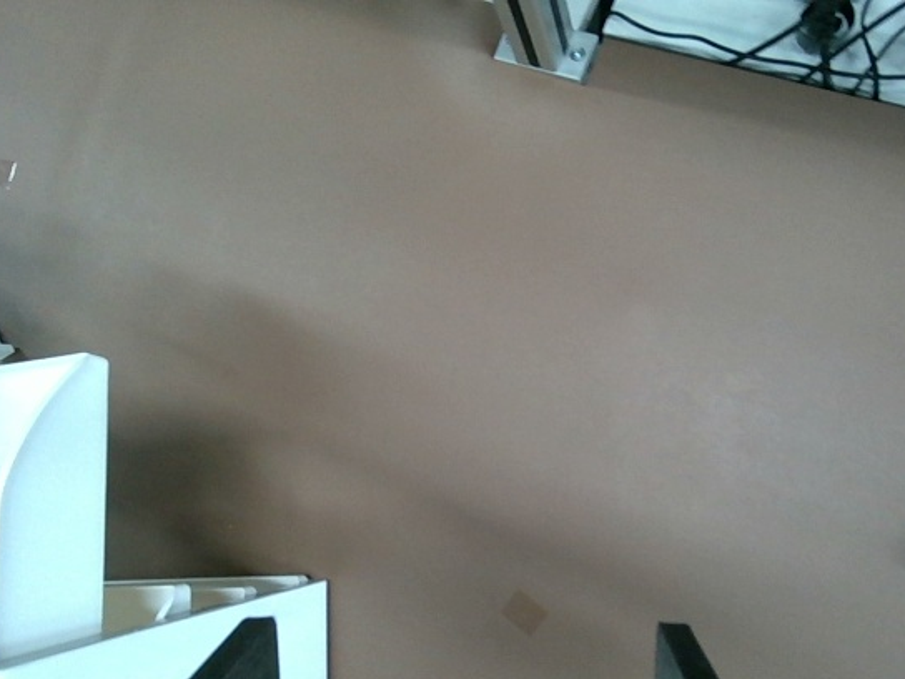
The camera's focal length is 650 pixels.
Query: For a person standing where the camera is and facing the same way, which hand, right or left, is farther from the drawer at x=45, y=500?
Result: right
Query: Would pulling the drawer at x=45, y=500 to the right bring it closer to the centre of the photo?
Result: yes
